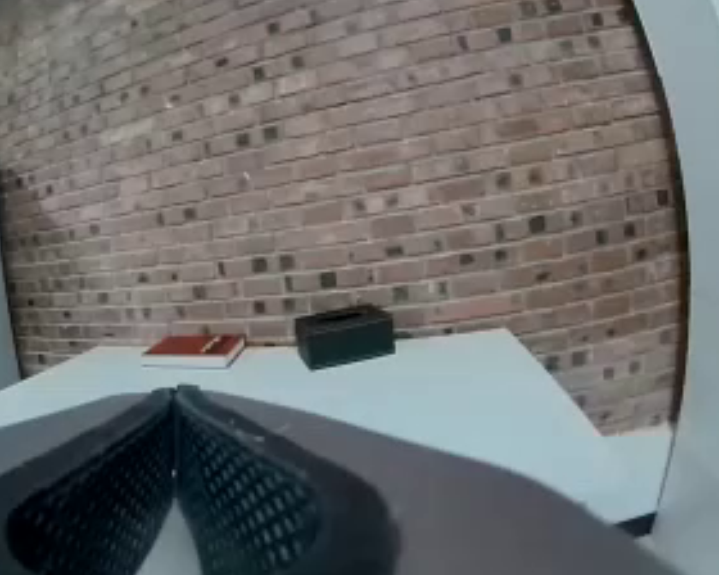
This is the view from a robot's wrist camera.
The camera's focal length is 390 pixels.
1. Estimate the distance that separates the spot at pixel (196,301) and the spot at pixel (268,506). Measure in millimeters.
~1066 mm
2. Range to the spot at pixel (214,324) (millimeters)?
~1063 mm
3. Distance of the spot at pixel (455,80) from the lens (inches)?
~36.7 in
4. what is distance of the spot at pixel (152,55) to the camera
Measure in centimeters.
~89.4 cm
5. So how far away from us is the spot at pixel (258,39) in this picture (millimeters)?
~897 mm
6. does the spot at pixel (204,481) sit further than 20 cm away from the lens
no
